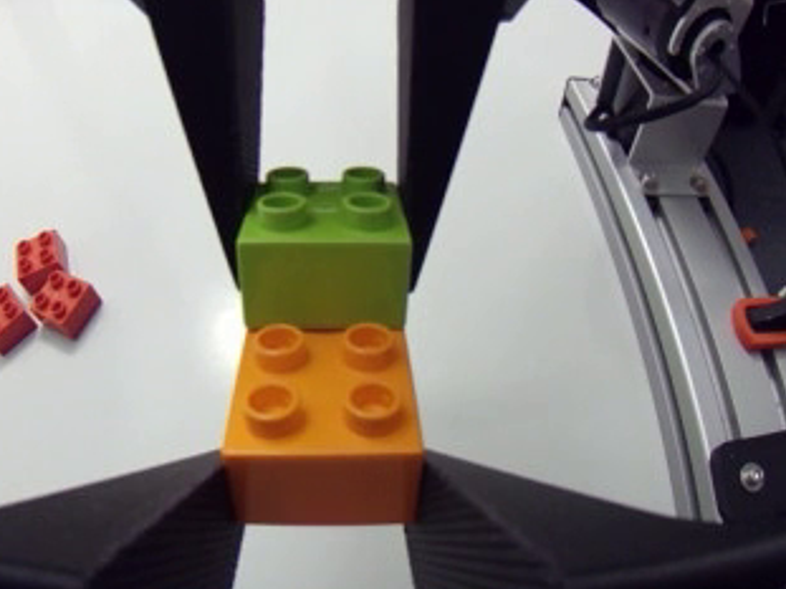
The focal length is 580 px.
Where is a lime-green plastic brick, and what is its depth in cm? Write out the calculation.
Position in the image: (327, 246)
Endpoints: (238, 247), (410, 247)
Size in the image = 410 − 238 = 172 px
Actual size ≈ 3.0 cm
Depth = focal length × actual size / size in the image = 580 × 3.0 / 172 = 10.1 cm
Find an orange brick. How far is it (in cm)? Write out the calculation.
Position in the image: (322, 438)
Endpoints: (228, 424), (418, 424)
Size in the image = 418 − 228 = 190 px
Actual size ≈ 3.1 cm
Depth = focal length × actual size / size in the image = 580 × 3.1 / 190 = 9.5 cm
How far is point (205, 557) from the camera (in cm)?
7.4
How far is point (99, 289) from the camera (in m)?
0.344
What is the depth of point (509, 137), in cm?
38.4
